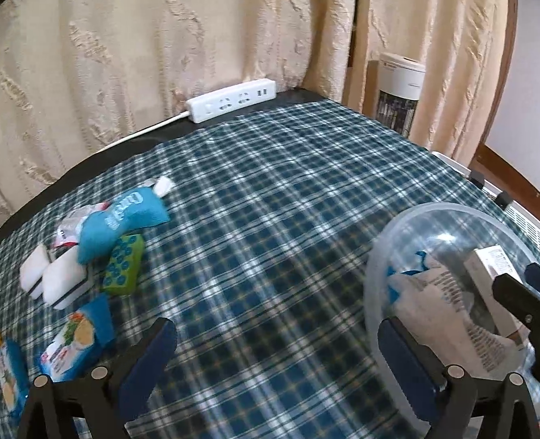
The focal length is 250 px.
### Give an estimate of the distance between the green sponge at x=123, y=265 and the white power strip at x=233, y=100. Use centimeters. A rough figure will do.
37 cm

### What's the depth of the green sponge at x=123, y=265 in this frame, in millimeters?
195 mm

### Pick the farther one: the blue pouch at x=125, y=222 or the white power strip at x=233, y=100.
the white power strip

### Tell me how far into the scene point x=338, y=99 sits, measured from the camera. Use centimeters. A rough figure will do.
51 cm

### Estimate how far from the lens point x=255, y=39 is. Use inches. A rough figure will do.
15 in

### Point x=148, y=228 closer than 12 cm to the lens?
no

